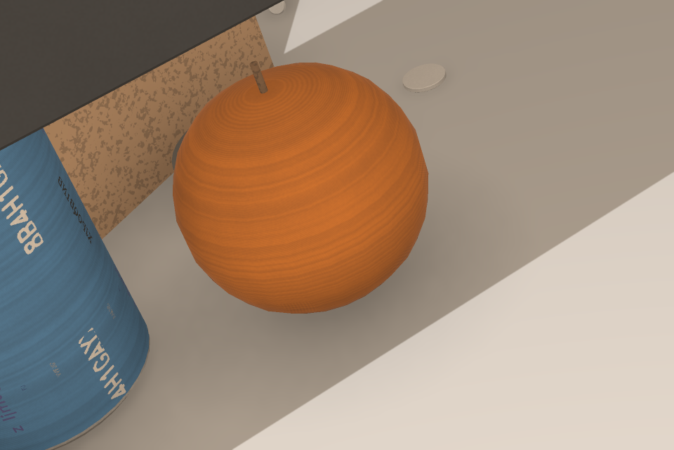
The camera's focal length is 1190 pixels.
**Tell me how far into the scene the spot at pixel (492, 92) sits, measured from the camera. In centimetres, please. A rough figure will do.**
47 centimeters

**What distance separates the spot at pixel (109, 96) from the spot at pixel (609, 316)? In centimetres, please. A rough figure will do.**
21 centimeters

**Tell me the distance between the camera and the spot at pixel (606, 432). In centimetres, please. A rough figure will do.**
32 centimeters

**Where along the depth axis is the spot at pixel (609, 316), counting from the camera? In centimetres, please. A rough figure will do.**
36 centimeters

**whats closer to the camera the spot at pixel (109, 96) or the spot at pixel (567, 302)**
the spot at pixel (567, 302)

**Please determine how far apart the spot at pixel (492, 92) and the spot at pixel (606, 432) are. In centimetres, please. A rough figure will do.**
18 centimeters

